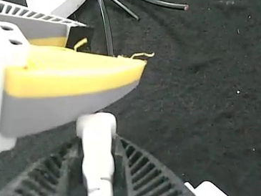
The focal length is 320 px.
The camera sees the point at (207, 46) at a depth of 27.3 cm.
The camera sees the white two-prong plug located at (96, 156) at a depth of 11.6 cm.
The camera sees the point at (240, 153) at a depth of 22.0 cm.
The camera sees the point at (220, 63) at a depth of 26.2 cm.
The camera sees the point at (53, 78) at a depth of 10.0 cm.
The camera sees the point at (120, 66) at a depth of 12.3 cm.
